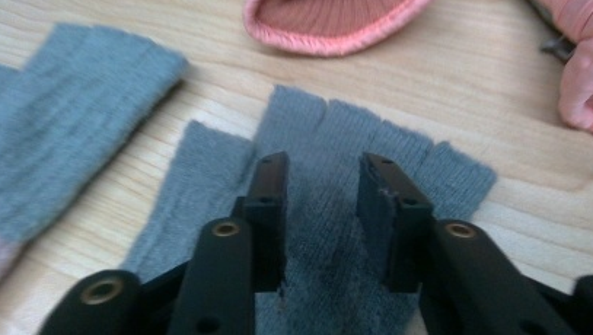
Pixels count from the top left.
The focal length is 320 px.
Q: Now find how far point (x=554, y=29) is from point (x=60, y=124). (in cm) Leave out the unit.
A: 24.3
Q: Check which of point (x=547, y=318) and point (x=35, y=149) is farther from the camera.
A: point (x=35, y=149)
Q: Estimate how far from the lens point (x=32, y=146) is. (in cm) Leave out the unit.
A: 13.3
Q: Find the distance between point (x=32, y=146) and point (x=547, y=318). (in cm) Leave out the unit.
A: 17.6
Q: How far away does point (x=362, y=268) sit from the point where this was shot in cm? Leave out the unit.
A: 9.0
